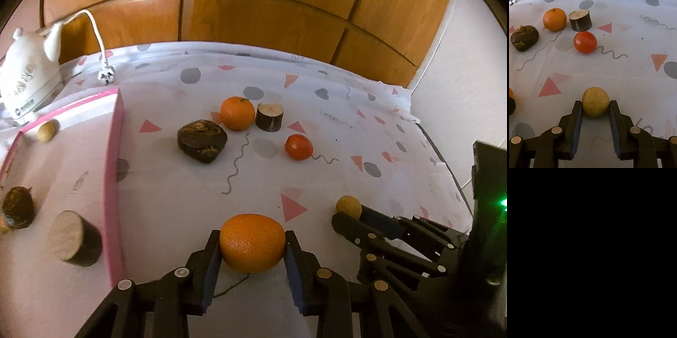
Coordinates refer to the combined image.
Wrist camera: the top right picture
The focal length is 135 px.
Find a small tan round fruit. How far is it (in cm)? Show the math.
Position in the image: (595, 101)
Endpoints: (592, 87), (598, 117)
Apparent size = sqrt((598 - 592)**2 + (117 - 87)**2) = 31 px
Actual size ~ 2.7 cm
Distance from the camera = focal length * actual size / apparent size = 135 * 2.7 / 31 = 11.8 cm
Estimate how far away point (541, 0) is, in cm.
27.6
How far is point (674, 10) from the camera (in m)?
0.226
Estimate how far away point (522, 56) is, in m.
0.177
